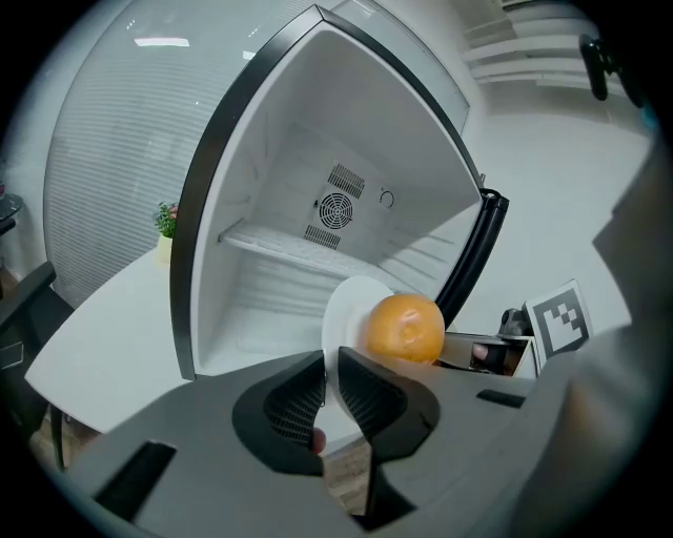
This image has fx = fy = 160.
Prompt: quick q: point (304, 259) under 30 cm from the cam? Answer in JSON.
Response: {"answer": true}

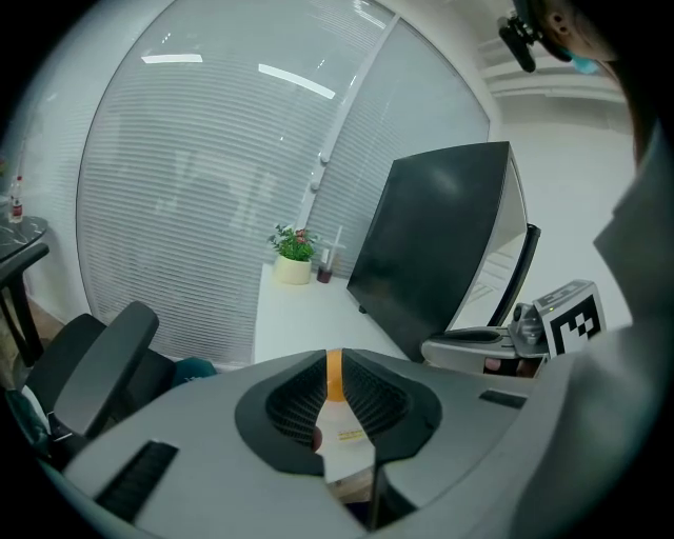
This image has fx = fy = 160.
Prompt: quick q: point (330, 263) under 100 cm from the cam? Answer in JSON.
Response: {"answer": true}

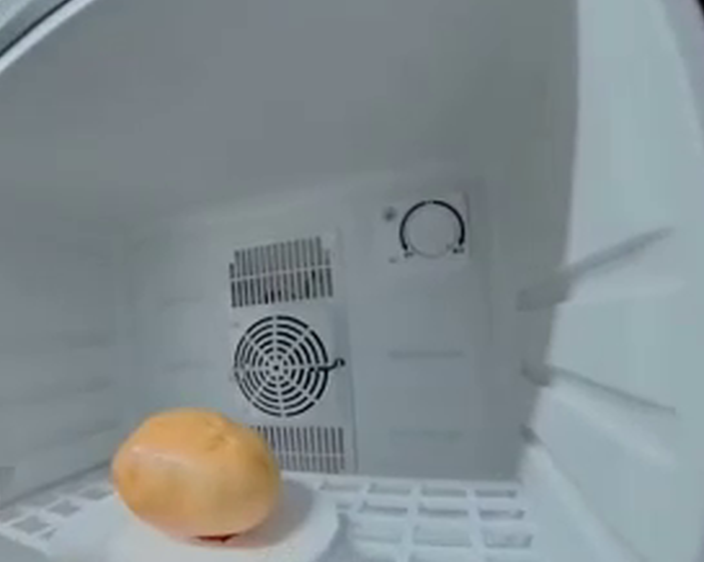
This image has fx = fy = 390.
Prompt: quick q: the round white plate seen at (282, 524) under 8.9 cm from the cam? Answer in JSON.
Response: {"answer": false}

